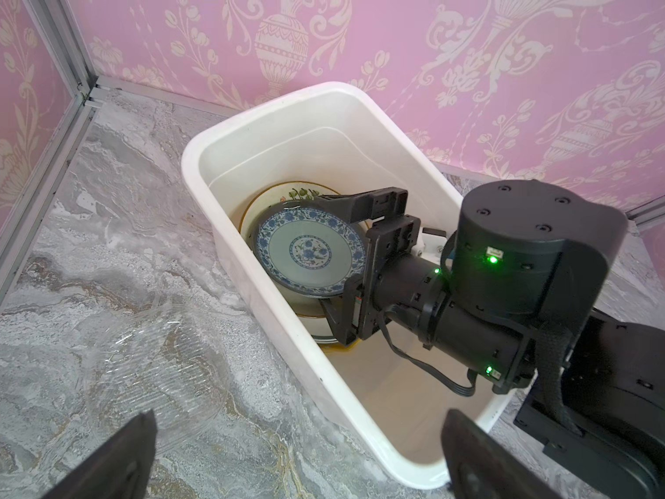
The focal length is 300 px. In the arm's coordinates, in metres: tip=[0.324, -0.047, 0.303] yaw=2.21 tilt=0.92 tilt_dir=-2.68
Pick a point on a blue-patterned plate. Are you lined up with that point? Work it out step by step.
Blue-patterned plate: pixel (309, 250)
Going straight down, the gripper lands at: (238, 411)
Error right in the picture: about 0.075 m
Error up in the picture: about 0.178 m
Picture right, in the arm's axes = (cos(yaw), sin(yaw)) = (cos(2.21), sin(2.21)) = (-0.597, 0.803)
Picture up, in the arm's axes = (-sin(yaw), cos(yaw)) = (-0.803, -0.597)
Move = error right * picture right + error up * picture up = 0.075 * (-0.597, 0.803) + 0.178 * (-0.803, -0.597) = (-0.188, -0.046) m
New position = tip + move = (0.324, -0.047) + (-0.188, -0.046) = (0.136, -0.093) m
Length of the move = sqrt((-0.188)^2 + (-0.046)^2) = 0.194 m
Lined up (within 0.02 m)? 0.194 >= 0.02, so no
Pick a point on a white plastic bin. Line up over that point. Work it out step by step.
White plastic bin: pixel (321, 136)
Going straight down, the gripper lands at: (238, 411)
Error right in the picture: about 0.073 m
Error up in the picture: about 0.296 m
Picture right, in the arm's axes = (cos(yaw), sin(yaw)) = (cos(2.21), sin(2.21)) = (-0.597, 0.803)
Picture up, in the arm's axes = (-sin(yaw), cos(yaw)) = (-0.803, -0.597)
Move = error right * picture right + error up * picture up = 0.073 * (-0.597, 0.803) + 0.296 * (-0.803, -0.597) = (-0.281, -0.118) m
New position = tip + move = (0.324, -0.047) + (-0.281, -0.118) = (0.043, -0.165) m
Length of the move = sqrt((-0.281)^2 + (-0.118)^2) = 0.305 m
Lined up before moving (within 0.02 m)? 0.305 >= 0.02, so no
